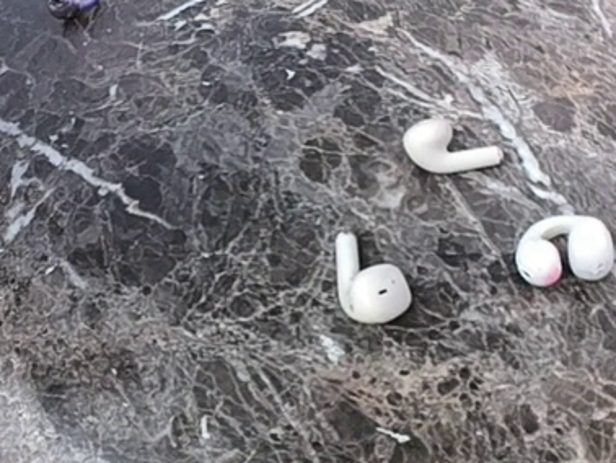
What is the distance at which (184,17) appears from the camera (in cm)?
25.4

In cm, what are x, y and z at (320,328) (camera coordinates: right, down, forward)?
(0.3, 2.7, 15.2)

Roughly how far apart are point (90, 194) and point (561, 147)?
0.551 feet

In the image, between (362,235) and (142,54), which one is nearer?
(362,235)

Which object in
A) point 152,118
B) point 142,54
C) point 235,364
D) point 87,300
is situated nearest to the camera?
point 235,364

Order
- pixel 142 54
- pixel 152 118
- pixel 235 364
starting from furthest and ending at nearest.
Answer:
pixel 142 54, pixel 152 118, pixel 235 364

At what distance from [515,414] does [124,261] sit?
12.8 cm

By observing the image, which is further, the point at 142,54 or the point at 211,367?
the point at 142,54

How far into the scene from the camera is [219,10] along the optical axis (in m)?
0.250

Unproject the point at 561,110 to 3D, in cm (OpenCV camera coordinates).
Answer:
(8.8, -4.2, 17.9)

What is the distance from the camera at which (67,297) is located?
0.571 ft

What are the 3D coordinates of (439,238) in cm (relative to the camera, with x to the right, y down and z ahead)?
(3.8, 0.2, 16.1)

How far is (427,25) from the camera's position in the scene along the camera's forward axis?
0.216 metres

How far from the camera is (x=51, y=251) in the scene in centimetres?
18.7

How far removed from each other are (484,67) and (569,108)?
0.036 meters

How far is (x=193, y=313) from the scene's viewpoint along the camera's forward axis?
0.533 feet

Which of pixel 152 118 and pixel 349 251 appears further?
pixel 152 118

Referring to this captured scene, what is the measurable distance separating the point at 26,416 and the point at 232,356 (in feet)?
0.229

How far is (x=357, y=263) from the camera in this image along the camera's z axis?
15.6 cm

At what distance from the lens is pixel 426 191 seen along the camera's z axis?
17.1 cm

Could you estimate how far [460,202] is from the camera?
166mm

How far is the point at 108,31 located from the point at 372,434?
0.766 feet

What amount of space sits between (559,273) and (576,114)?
69 mm
